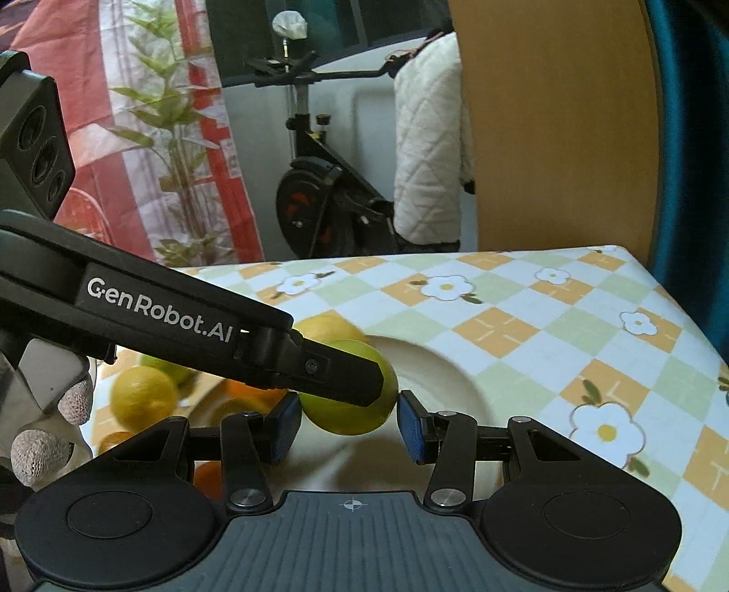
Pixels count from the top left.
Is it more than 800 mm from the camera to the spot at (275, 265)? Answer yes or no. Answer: No.
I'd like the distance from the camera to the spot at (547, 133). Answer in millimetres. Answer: 373 mm.
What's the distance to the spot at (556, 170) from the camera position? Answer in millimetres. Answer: 396 mm.
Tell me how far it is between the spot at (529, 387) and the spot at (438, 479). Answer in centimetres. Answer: 17.6 cm.
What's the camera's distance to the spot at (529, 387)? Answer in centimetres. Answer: 20.6 cm.
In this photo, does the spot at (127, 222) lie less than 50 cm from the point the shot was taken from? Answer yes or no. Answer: No.
